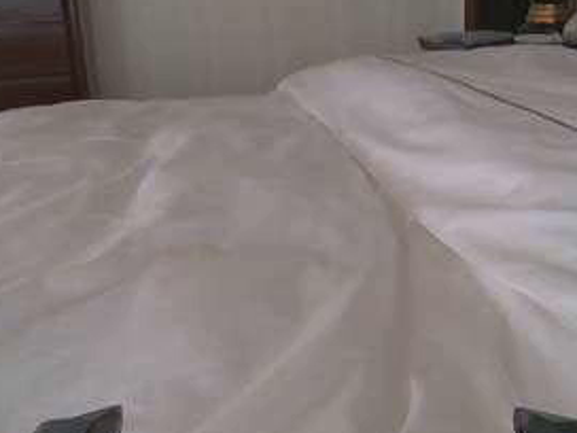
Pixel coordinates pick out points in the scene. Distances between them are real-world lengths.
The distance from pixel x=516, y=18 to pixel x=172, y=13 is 1.40 m.
The distance from pixel x=259, y=64 to pixel x=285, y=147 is 2.54 m.
The distance from pixel x=92, y=1 to pixel x=177, y=3 is 0.34 m.
